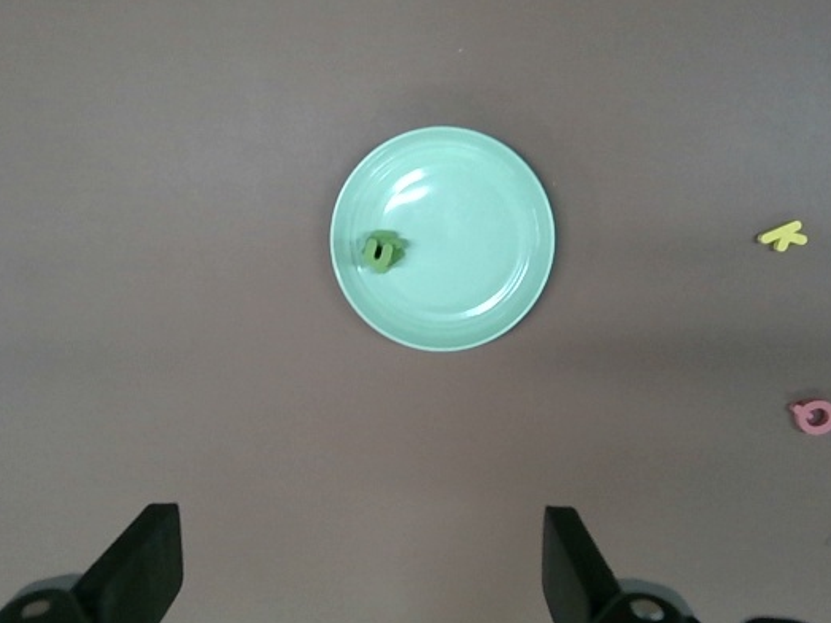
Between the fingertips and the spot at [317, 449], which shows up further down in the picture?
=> the fingertips
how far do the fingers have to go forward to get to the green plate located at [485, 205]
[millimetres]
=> 406 mm
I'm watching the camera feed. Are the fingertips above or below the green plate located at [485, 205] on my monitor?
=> below
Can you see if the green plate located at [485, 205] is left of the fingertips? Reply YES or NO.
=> NO
